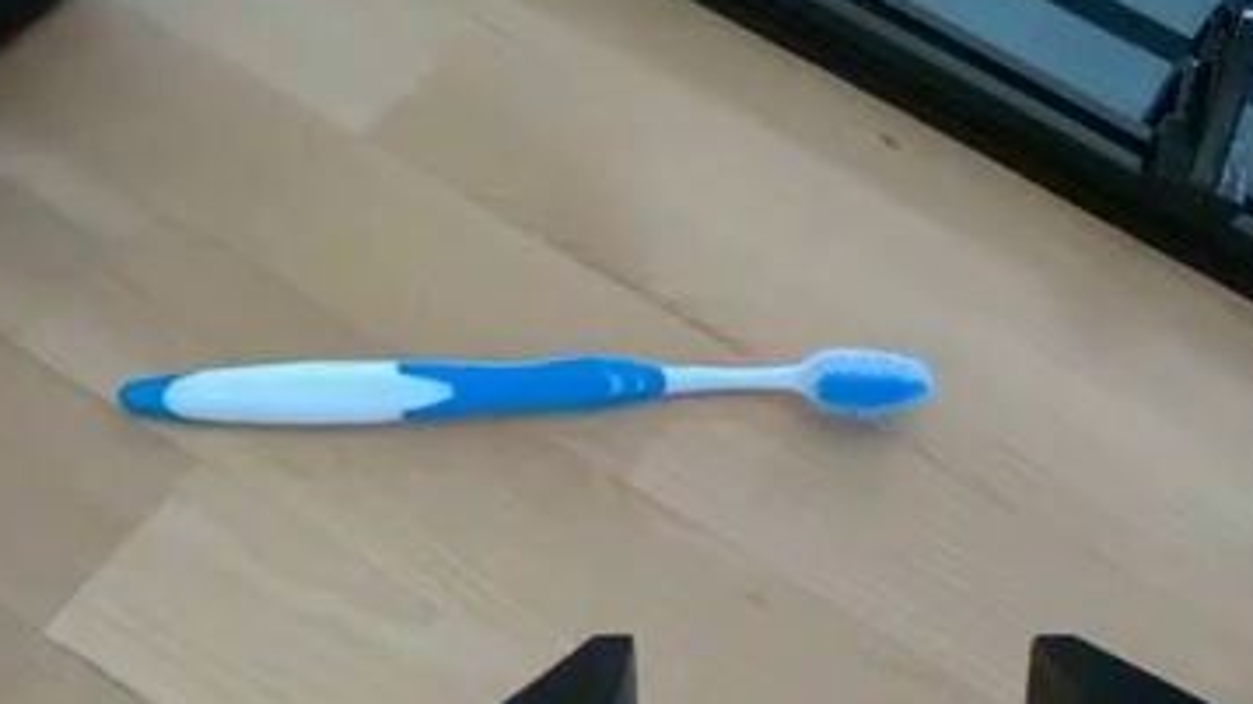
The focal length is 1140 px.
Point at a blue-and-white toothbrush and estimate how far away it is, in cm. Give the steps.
Pixel: (852, 380)
Edges: (120, 397), (932, 382)
Apparent size = sqrt((932 - 120)^2 + (397 - 382)^2) = 812 px
True size ≈ 18.1 cm
Distance = focal length * true size / apparent size = 1140 * 18.1 / 812 = 25.4 cm
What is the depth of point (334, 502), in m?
0.25
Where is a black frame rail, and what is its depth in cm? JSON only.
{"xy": [1146, 169], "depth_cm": 30.5}
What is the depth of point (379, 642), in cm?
23.5
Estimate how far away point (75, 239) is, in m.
0.26
